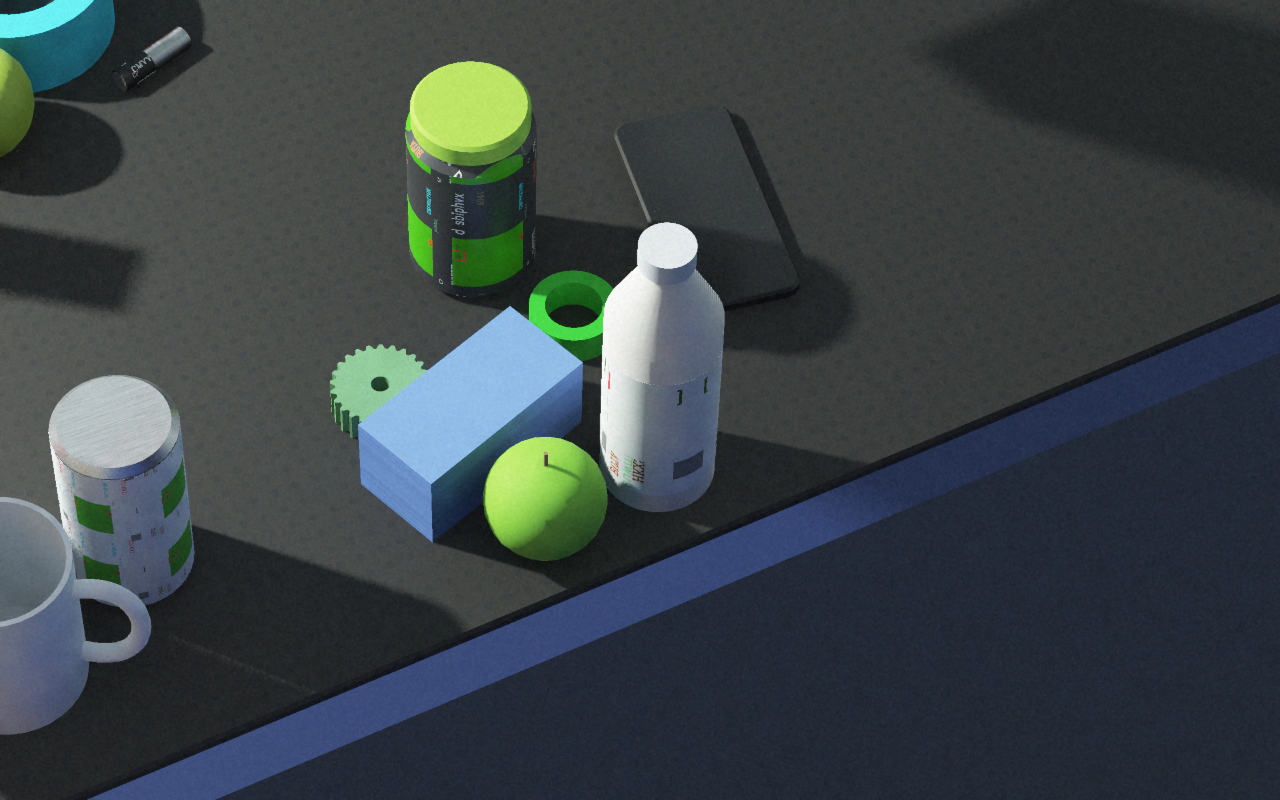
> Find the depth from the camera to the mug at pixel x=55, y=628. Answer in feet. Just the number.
6.5
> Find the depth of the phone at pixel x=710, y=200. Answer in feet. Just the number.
7.4
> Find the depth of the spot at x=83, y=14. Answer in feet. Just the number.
7.4
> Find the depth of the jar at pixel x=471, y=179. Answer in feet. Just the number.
7.0
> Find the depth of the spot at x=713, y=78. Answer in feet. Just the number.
7.6
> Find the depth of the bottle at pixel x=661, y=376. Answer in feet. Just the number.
6.6
